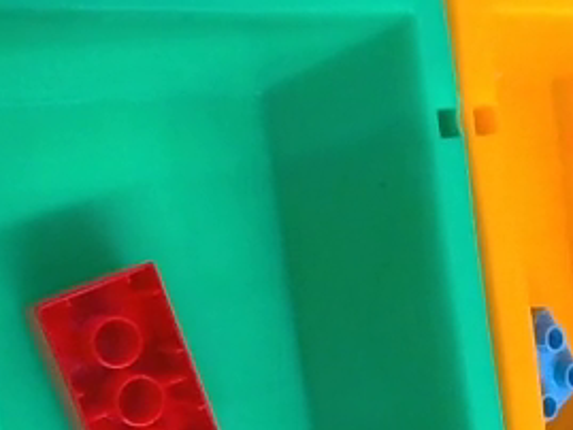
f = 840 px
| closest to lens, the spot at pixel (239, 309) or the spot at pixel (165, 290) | the spot at pixel (165, 290) |
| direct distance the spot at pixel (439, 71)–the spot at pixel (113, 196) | 9.5 cm |
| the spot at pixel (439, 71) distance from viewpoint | 19.4 cm |
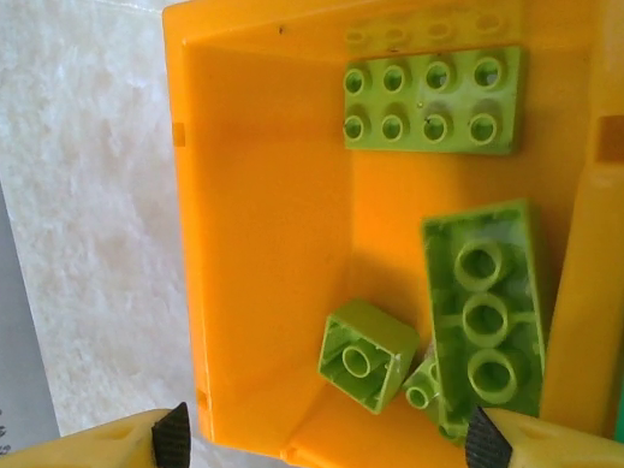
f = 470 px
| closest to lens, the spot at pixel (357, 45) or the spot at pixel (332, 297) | the spot at pixel (357, 45) |
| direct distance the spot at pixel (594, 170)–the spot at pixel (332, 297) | 13.6 cm |
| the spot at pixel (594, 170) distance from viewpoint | 7.3 cm |
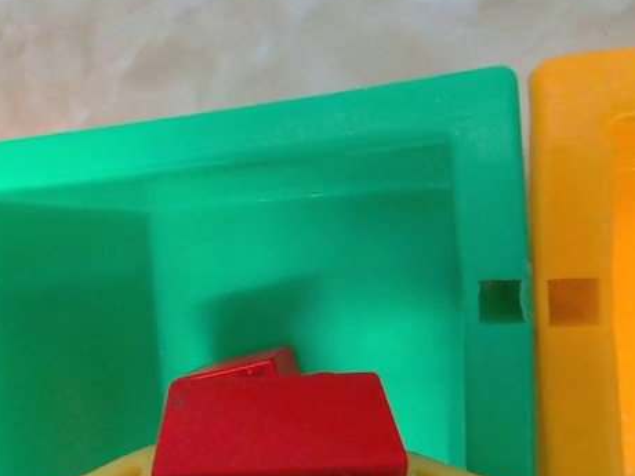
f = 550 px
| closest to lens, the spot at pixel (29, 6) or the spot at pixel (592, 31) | the spot at pixel (592, 31) |
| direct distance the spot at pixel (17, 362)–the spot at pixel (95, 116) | 10.2 cm |
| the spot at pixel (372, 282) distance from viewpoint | 16.5 cm |
